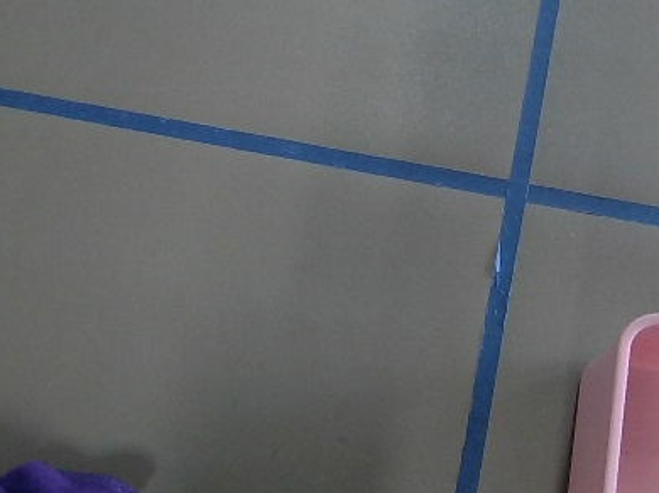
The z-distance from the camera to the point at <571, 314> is 37.9 centimeters.
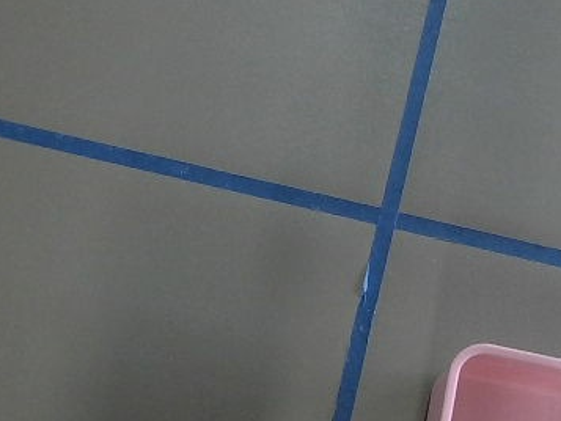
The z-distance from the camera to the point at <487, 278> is 39.5 centimeters.
